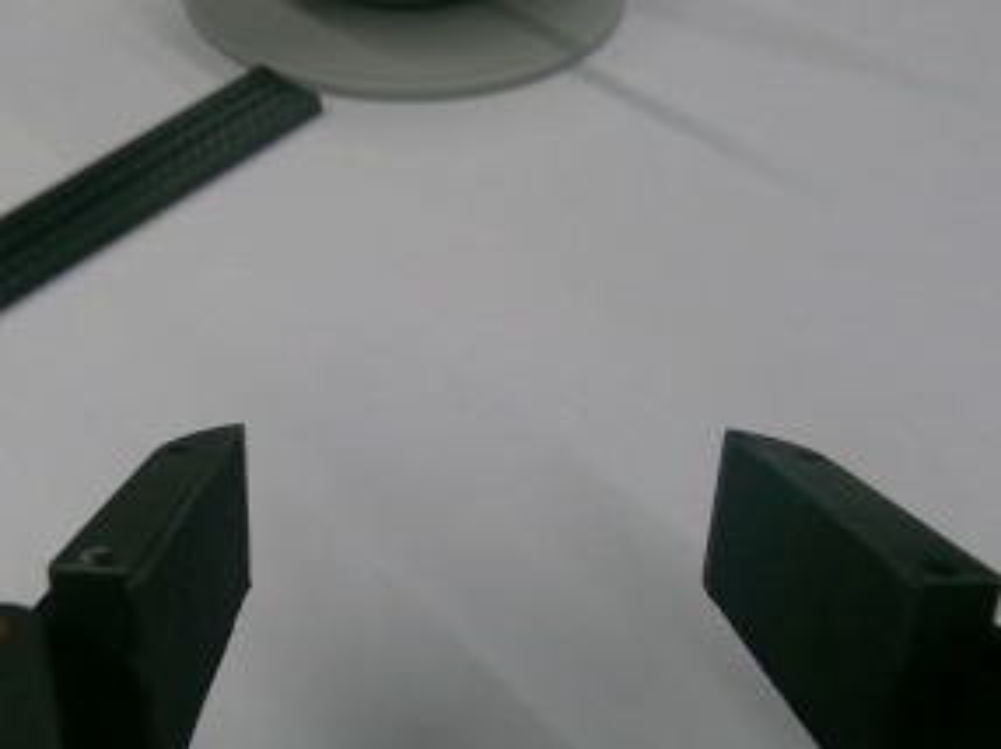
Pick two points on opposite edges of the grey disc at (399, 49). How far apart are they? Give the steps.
True span: about 11.9 cm
Endpoints: (222, 49), (589, 49)
Span in the image = 589 - 222 = 367 px
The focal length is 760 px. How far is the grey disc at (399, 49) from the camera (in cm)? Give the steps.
Depth = focal length * true span / span in the image = 760 * 11.9 / 367 = 24.6 cm
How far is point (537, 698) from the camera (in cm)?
13.5
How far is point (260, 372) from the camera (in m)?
0.17
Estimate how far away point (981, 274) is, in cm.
19.4
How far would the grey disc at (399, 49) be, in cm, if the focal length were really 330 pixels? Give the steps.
Depth = focal length * true span / span in the image = 330 * 11.9 / 367 = 10.7 cm
